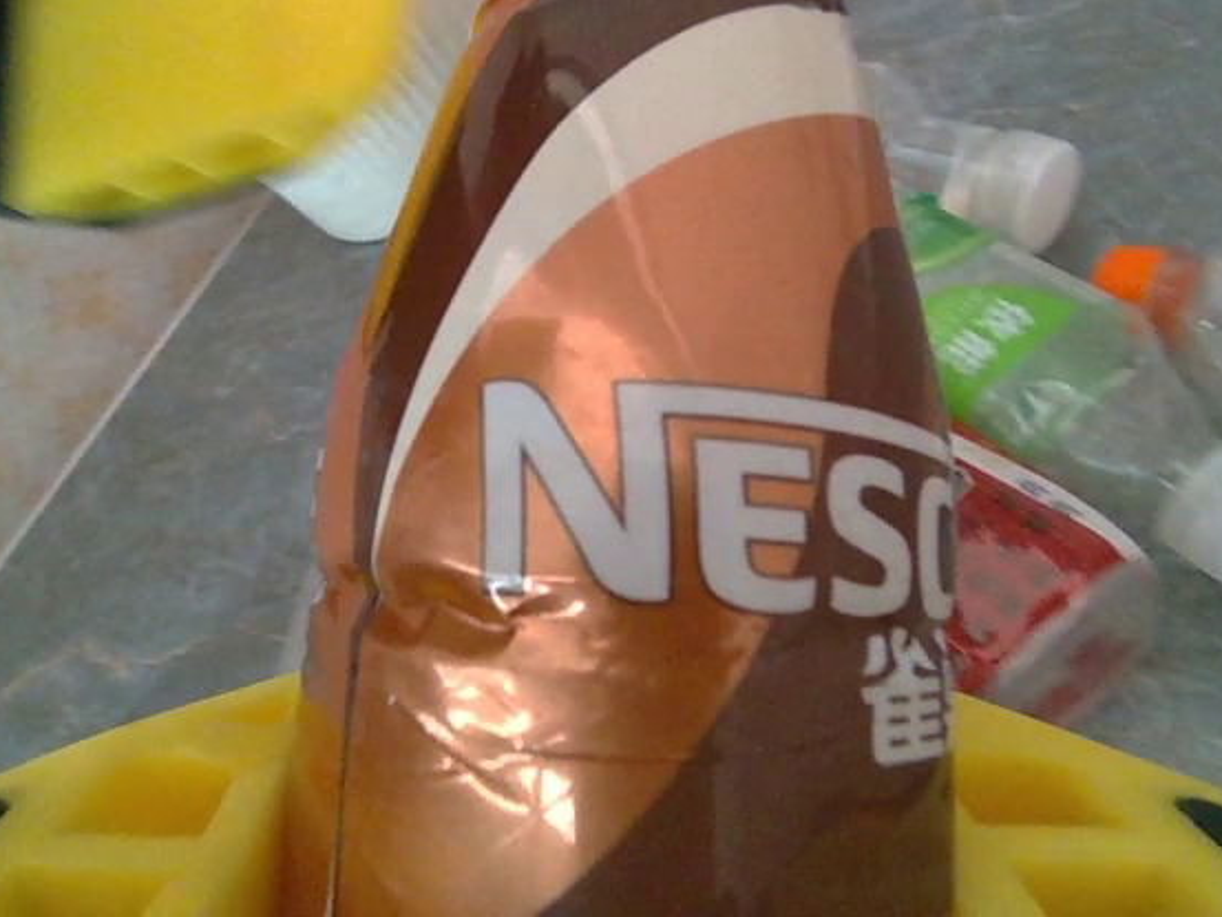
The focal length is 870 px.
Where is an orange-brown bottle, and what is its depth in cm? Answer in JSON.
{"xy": [626, 672], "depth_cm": 4.9}
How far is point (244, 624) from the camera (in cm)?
41.8
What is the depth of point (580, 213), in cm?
5.6
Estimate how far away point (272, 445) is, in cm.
48.7
